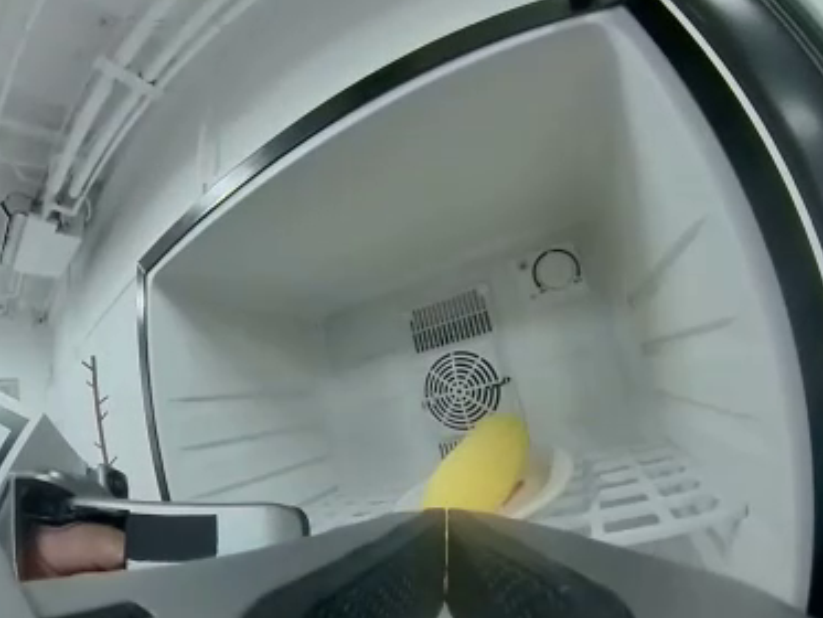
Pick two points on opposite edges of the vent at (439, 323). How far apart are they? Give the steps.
Physical size: about 8.7 cm
Edge pixels: (412, 331), (488, 309)
Size in pixels = sqrt((488 - 412)^2 + (331 - 309)^2) = 79 px
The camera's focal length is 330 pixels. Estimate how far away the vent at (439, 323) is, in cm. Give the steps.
Distance from the camera = focal length * physical size / size in pixels = 330 * 8.7 / 79 = 36.3 cm
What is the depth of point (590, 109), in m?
0.157
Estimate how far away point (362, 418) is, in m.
0.380
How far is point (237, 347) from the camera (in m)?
0.292
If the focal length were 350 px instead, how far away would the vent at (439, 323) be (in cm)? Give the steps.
Distance from the camera = focal length * physical size / size in pixels = 350 * 8.7 / 79 = 38.5 cm
